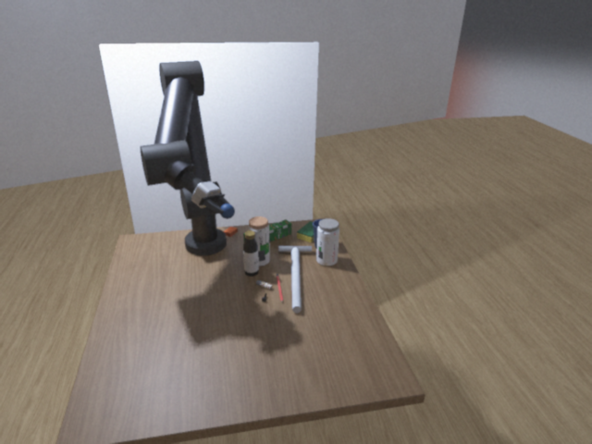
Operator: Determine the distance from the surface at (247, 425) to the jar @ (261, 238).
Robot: 0.58 metres.
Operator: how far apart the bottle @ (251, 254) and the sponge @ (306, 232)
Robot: 0.29 metres.
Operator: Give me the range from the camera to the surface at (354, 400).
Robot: 0.98 metres.
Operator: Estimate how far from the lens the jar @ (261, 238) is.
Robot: 1.37 metres.
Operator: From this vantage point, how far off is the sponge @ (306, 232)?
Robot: 1.56 metres.
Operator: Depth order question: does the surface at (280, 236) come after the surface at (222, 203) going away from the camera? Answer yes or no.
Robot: Yes.
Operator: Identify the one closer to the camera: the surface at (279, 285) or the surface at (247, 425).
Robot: The surface at (247, 425).
